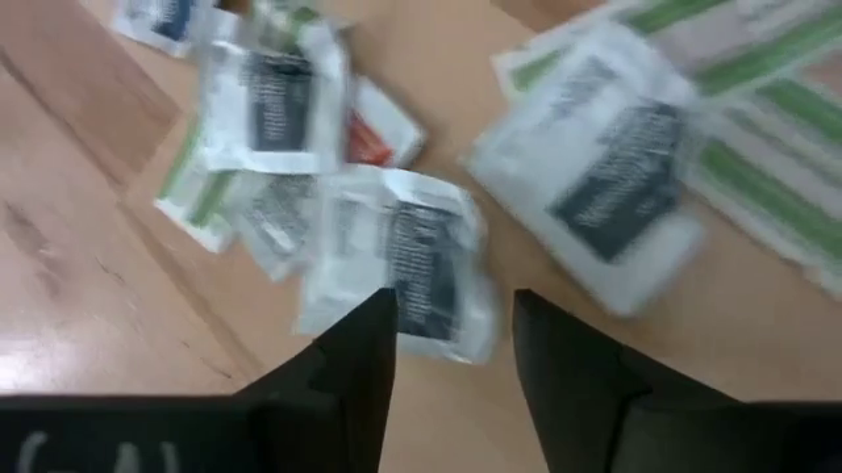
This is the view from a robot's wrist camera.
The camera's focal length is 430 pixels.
Question: Imagine a barrier running down the left edge of the frame. Which would be nearer to it sideways, the white antiseptic packet at 401,227 or the pale-green strip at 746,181?
Answer: the white antiseptic packet

Question: Is the white antiseptic packet at 401,227's center x pixel coordinate greater than the pale-green strip's?
Answer: no

